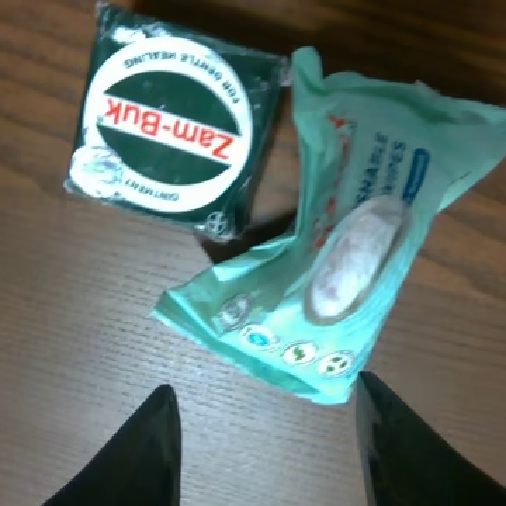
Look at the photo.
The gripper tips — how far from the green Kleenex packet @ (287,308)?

roughly 0.052 m

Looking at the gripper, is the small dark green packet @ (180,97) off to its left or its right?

left

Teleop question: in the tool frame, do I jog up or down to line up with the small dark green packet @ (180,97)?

Up

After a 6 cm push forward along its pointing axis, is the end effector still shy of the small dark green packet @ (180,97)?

Yes

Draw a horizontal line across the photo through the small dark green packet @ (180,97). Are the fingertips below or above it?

Below

